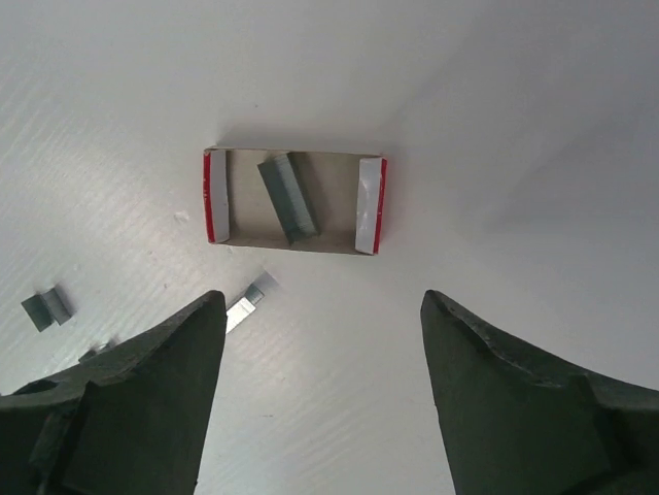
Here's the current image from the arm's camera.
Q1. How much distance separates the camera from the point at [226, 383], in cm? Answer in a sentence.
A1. It's roughly 21.1 cm from the lens.

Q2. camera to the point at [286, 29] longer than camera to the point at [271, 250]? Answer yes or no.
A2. no

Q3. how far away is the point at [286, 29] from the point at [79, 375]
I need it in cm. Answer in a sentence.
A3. It's about 13.0 cm.

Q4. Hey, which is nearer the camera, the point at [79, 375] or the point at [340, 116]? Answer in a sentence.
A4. The point at [79, 375] is nearer.

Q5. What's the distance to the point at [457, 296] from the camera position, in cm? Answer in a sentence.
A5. I'd estimate 18.1 cm.

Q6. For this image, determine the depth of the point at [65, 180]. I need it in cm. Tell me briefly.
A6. 18.7 cm from the camera.

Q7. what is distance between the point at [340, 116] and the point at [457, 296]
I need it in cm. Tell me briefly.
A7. About 8.6 cm, straight-line.

